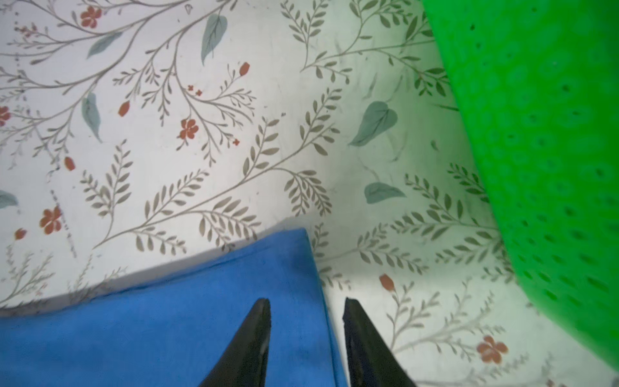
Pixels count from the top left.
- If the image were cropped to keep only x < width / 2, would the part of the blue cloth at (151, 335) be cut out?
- No
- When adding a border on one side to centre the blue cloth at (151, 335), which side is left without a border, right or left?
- Right
